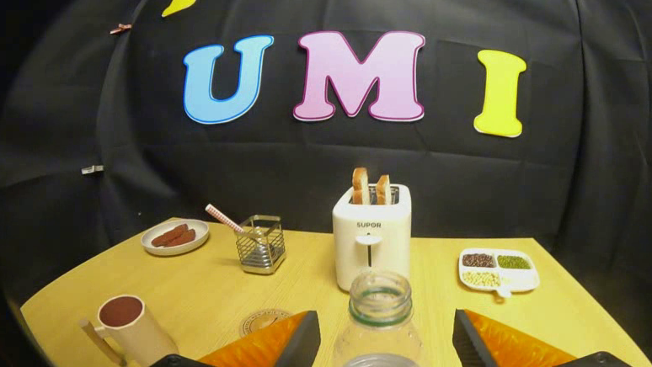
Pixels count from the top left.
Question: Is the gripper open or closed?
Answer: Open

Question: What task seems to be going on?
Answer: Picking up or placing a clear bottle

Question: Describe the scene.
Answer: A light wooden table stands in front of a black cloth backdrop with large colourful letters on it. On the table are a white toaster holding bread, a plate of brown food, a wire basket, a mug, a coaster and a divided dish of beans or grains. A clear bottle is in the foreground between the gripper's orange fingers.

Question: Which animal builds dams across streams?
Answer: Beavers build dams across streams.

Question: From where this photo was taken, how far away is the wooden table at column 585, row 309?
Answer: 24.4 centimetres, roughly.

